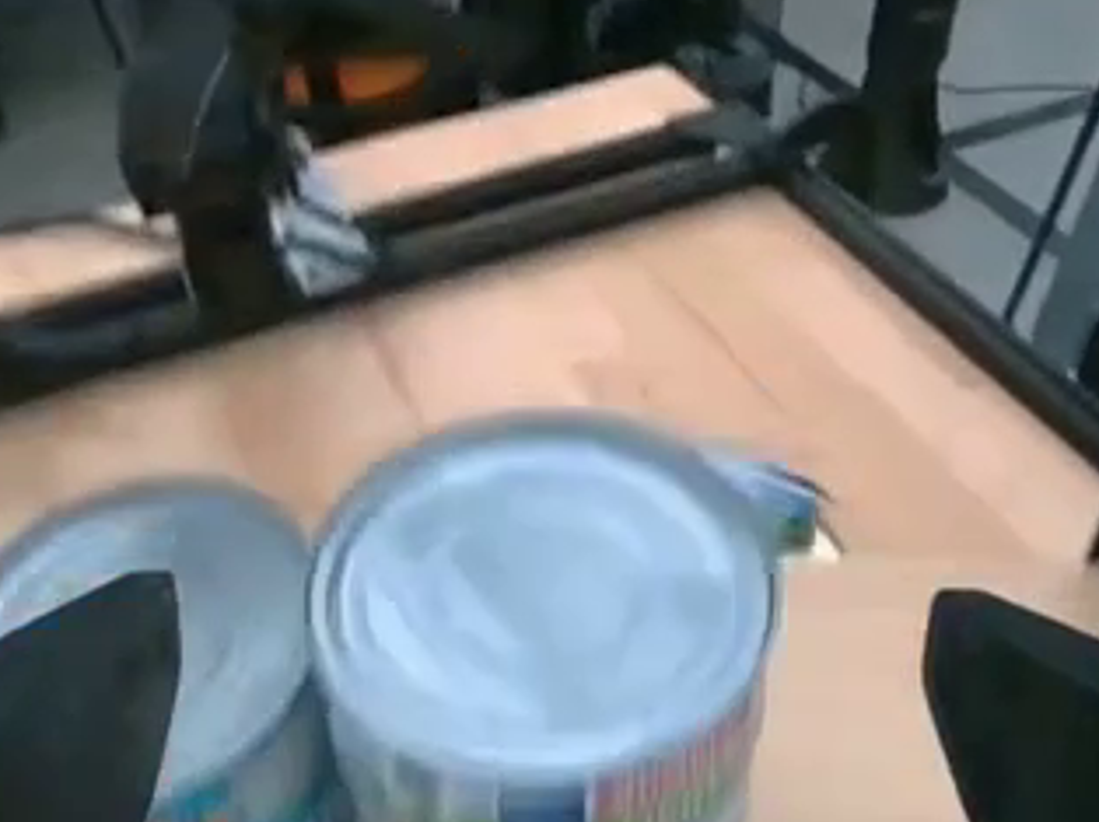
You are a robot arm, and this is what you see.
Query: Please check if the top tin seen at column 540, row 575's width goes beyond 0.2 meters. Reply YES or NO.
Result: NO
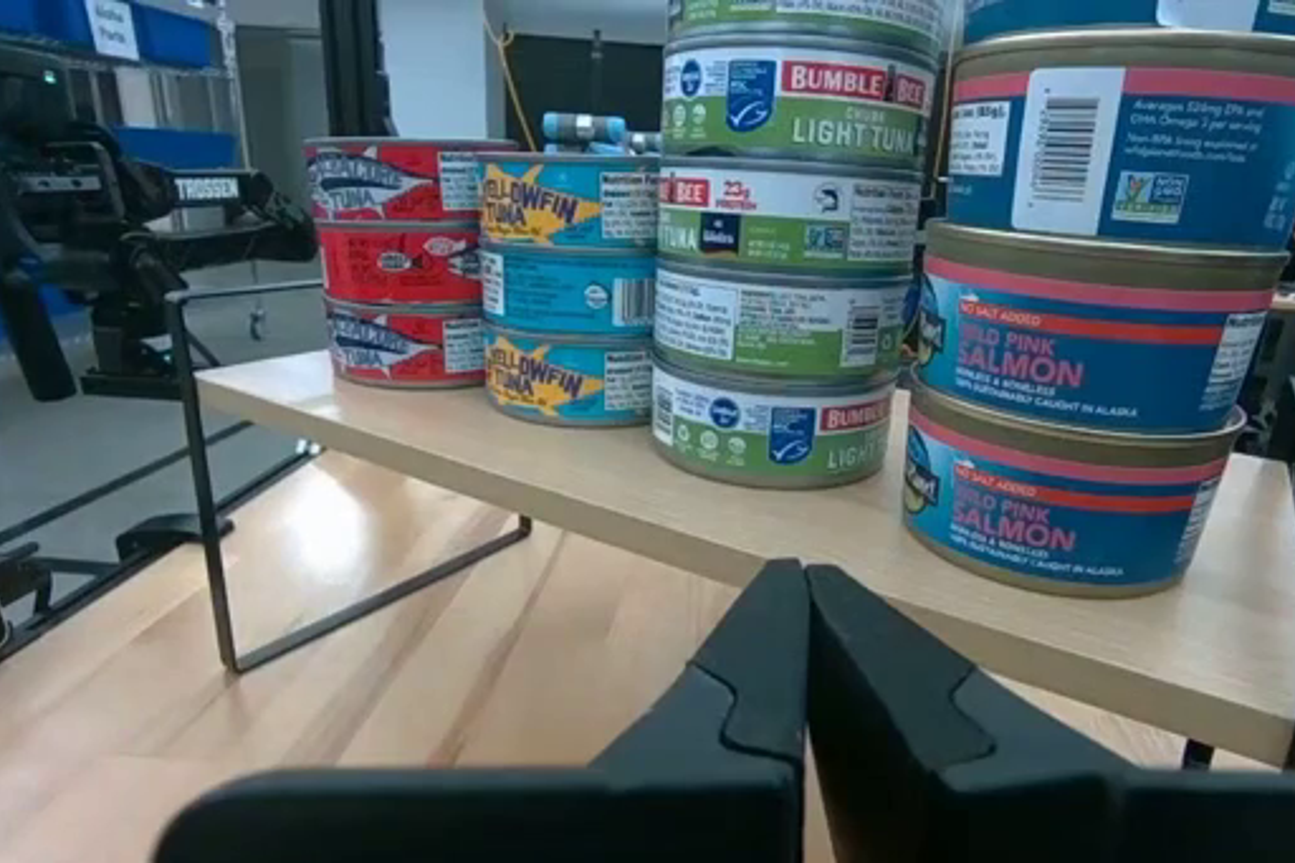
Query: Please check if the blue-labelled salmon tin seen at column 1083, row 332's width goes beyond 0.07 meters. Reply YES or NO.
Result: NO
